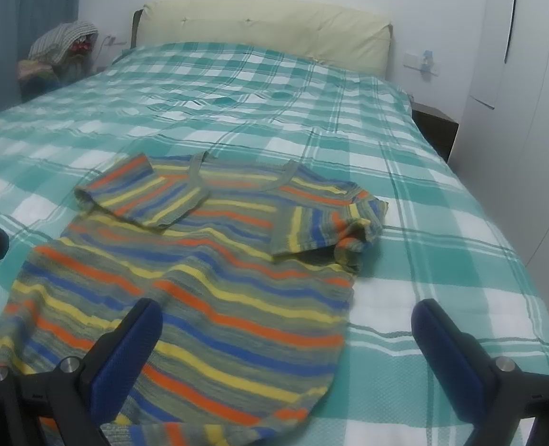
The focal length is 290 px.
sensor-to-surface at x=159, y=157 distance (centimeters):
51
viewer distance to the surface at x=232, y=312 (centimeters):
26
the surface at x=359, y=277 distance from the surface at x=96, y=62 (centimeters):
264
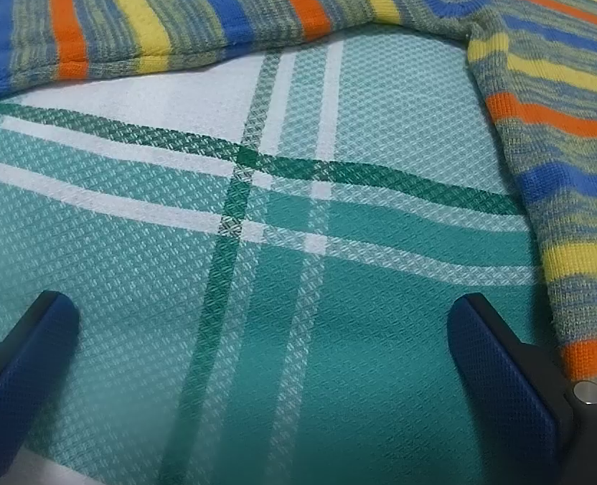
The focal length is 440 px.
sensor-to-surface at x=509, y=282 distance (centimeters):
11
viewer distance to the surface at x=382, y=174 (centimeters):
12
the surface at x=255, y=46 distance from the surface at x=382, y=174 (centimeters):
6
